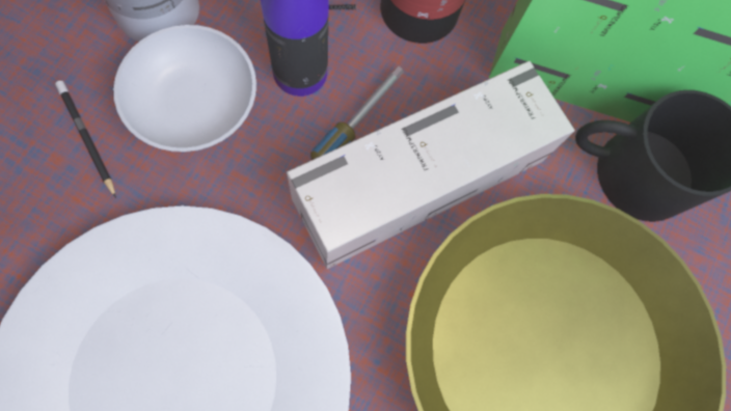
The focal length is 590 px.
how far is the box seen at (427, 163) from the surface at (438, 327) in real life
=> Around 0.135 metres.
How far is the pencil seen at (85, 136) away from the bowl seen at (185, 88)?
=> Around 0.092 metres.
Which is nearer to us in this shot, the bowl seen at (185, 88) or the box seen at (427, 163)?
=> The box is nearer the lens.
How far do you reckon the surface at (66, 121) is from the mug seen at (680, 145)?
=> About 0.540 metres apart.
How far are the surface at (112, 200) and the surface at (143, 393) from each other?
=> Close to 0.158 metres.
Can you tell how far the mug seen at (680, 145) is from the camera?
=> About 0.527 metres from the camera.
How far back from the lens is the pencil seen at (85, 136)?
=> Its depth is about 0.495 metres.
